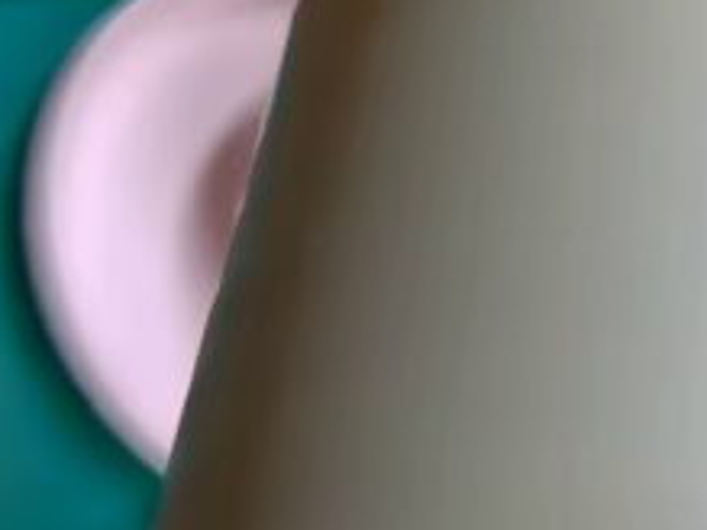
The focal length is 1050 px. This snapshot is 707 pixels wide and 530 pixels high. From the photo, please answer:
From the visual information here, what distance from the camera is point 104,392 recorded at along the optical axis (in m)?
0.301

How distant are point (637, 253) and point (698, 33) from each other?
0.018m

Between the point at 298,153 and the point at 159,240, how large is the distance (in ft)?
0.818

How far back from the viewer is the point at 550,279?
6.4 cm

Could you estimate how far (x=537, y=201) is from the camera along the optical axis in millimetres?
66

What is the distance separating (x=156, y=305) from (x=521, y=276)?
26.5cm

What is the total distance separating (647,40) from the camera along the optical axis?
0.227 ft

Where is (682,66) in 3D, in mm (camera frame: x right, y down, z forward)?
(22, -13, 68)

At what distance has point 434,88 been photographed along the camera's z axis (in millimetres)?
74

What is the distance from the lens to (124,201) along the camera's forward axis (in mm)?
324

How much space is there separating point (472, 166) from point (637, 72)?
0.042ft

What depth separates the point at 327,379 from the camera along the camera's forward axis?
2.70 inches

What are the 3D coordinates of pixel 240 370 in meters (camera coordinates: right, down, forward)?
(-0.007, 0.007, 0.076)

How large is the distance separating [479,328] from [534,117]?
0.049 ft

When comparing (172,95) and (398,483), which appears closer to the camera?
(398,483)

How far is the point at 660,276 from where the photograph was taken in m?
0.062

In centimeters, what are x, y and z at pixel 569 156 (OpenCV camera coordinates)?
(1.4, -0.7, 6.7)

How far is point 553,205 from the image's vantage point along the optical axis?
66 mm

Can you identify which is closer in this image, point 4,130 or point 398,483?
point 398,483

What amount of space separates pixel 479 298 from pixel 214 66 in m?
0.295

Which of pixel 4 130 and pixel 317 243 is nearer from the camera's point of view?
pixel 317 243
